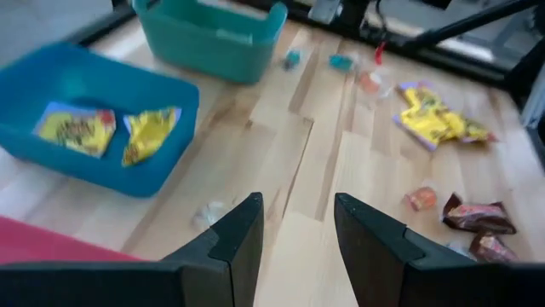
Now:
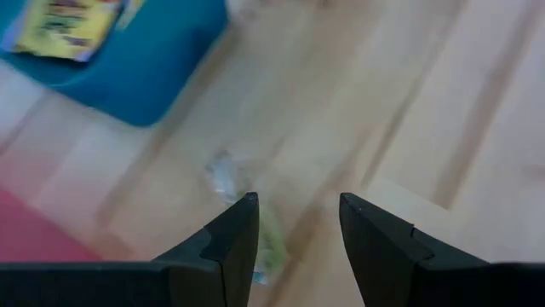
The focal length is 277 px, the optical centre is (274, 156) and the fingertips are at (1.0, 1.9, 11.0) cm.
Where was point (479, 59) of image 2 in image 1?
[322, 151]
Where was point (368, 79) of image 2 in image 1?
[275, 164]
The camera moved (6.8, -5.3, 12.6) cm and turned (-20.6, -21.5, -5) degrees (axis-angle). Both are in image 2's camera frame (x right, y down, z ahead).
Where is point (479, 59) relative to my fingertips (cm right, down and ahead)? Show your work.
In image 1: (322, 151)
Lens distortion: small, but the point shifts too little to triangulate reliably
Depth by eye ≈ 17.0 cm
Right of the camera = (x - centre x) * depth / focal length = (479 - 274) * 17.0 / 277 = 12.6 cm
Down from the camera = (y - centre y) * depth / focal length = (59 - 156) * 17.0 / 277 = -6.0 cm
Offset = (right, down, depth) - fingertips = (12.6, -6.0, 17.0) - (1.0, 1.9, 11.0) = (11.6, -7.9, 6.0) cm
If I closed now, would that point be between the fingertips? no
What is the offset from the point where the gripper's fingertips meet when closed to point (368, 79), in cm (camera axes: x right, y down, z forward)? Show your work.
In image 1: (275, 164)
Lens distortion: small, but the point shifts too little to triangulate reliably
Depth by eye ≈ 17.4 cm
Right of the camera = (x - centre x) * depth / focal length = (368 - 274) * 17.4 / 277 = 5.9 cm
Down from the camera = (y - centre y) * depth / focal length = (79 - 156) * 17.4 / 277 = -4.8 cm
Offset = (right, down, depth) - fingertips = (5.9, -4.8, 17.4) - (1.0, 1.9, 11.0) = (4.9, -6.7, 6.4) cm
If I closed now, would that point be between the fingertips? no
